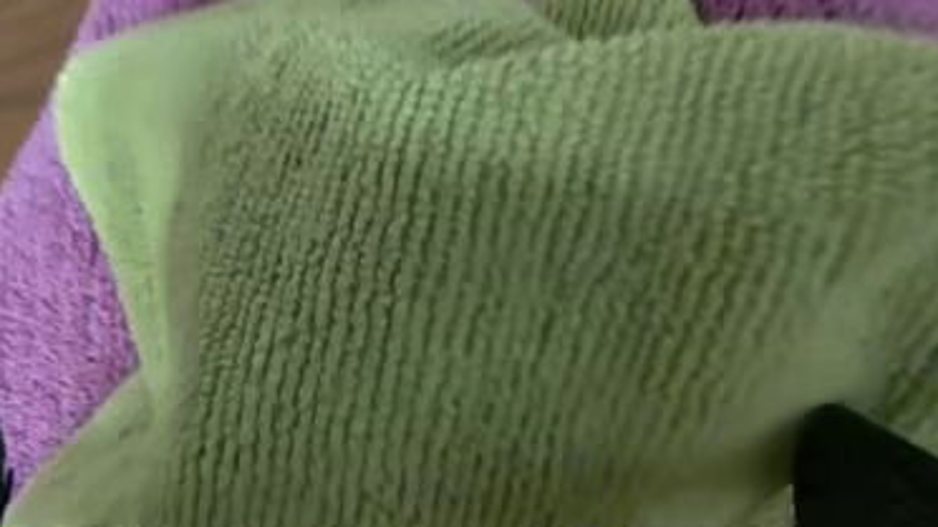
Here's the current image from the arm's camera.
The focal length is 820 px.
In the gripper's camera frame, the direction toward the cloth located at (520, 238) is up.
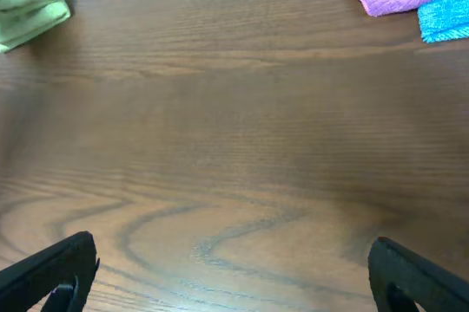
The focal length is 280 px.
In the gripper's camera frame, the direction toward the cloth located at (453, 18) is up.
